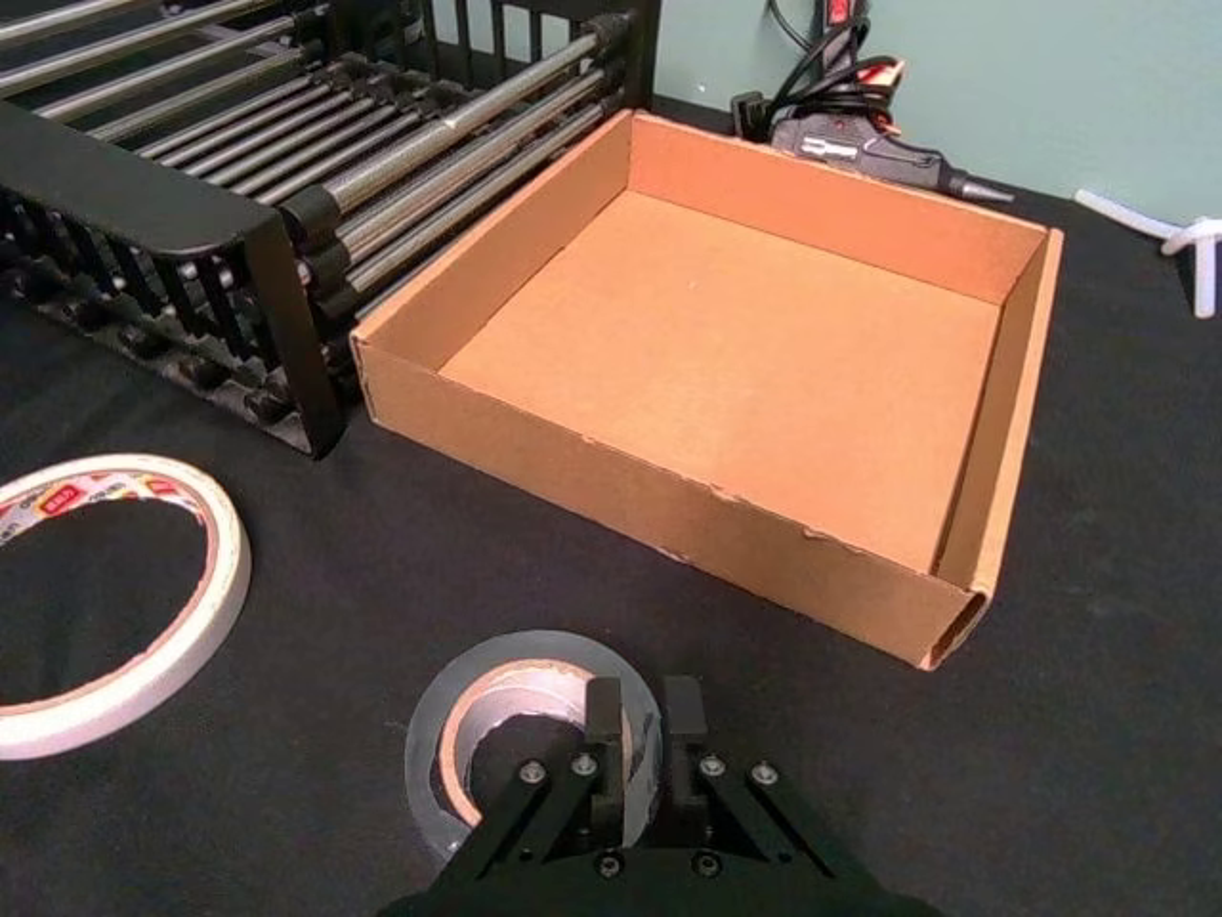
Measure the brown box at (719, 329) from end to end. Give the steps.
Physical size ≈ 20.2 cm
Endpoints: (480, 223), (1020, 463)
Apparent size = sqrt((1020 - 480)^2 + (463 - 223)^2) = 591 px
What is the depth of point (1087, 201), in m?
0.394
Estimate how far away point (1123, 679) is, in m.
0.215
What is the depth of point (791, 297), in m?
0.329
